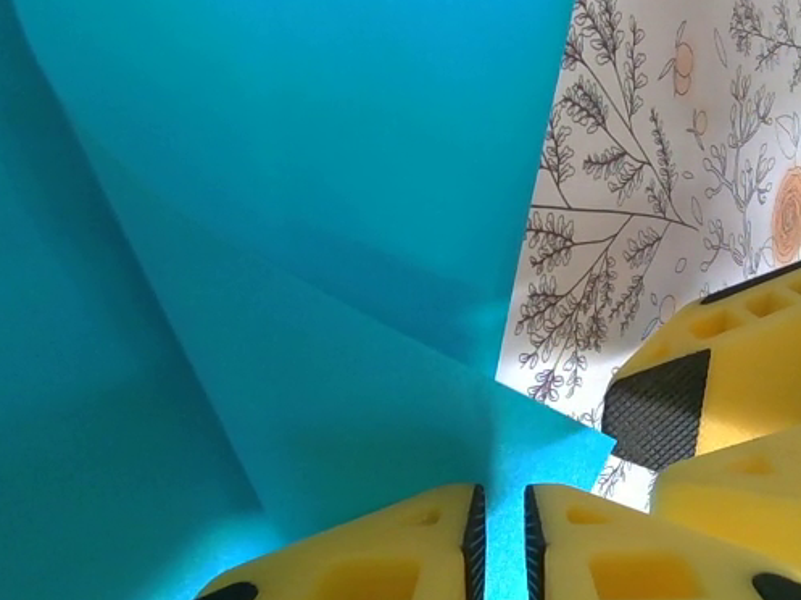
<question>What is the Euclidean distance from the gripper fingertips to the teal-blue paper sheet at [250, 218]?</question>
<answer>Approximately 5.7 cm.</answer>
